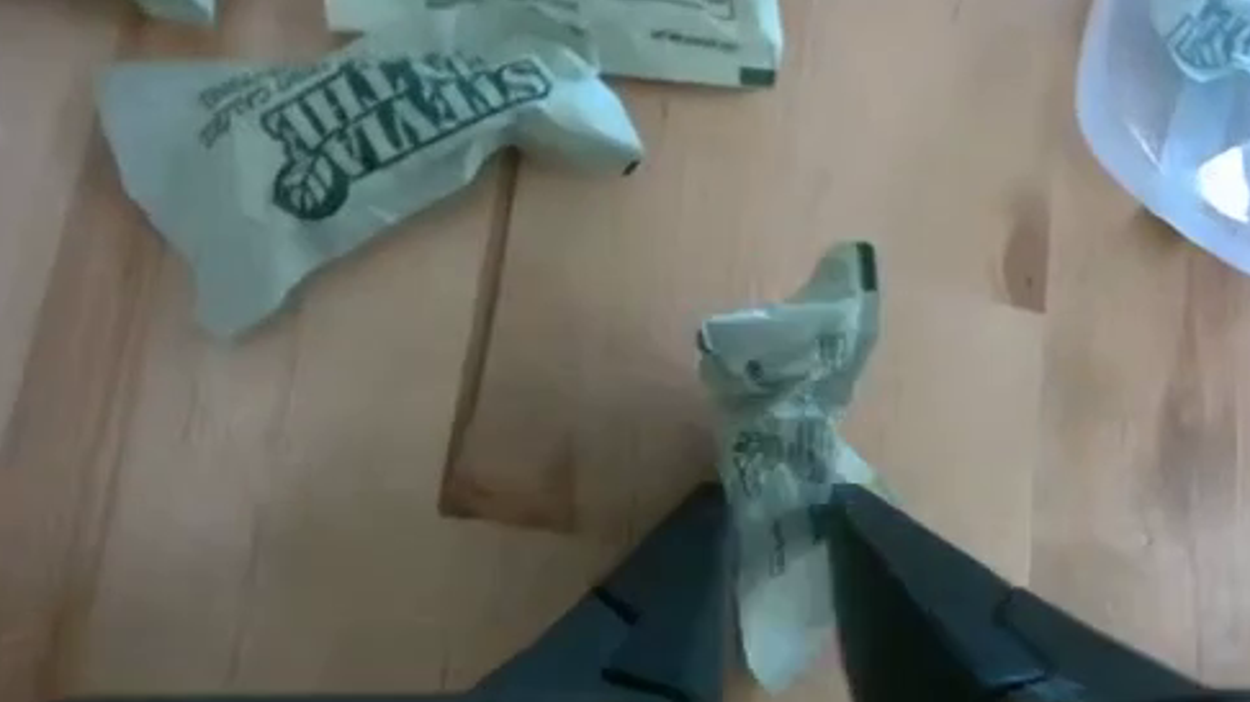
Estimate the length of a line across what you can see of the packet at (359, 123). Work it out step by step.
Actual size ≈ 5.4 cm
Edge pixels: (147, 212), (577, 34)
Size in the image = √((577 − 147)² + (212 − 34)²) = 465 px
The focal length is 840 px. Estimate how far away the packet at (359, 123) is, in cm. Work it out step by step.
Depth = focal length × actual size / size in the image = 840 × 5.4 / 465 = 9.8 cm
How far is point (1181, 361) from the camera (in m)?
0.143
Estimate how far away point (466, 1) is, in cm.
10.2
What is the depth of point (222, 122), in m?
0.090
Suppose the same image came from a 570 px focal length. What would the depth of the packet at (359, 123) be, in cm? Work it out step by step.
Depth = focal length × actual size / size in the image = 570 × 5.4 / 465 = 6.6 cm
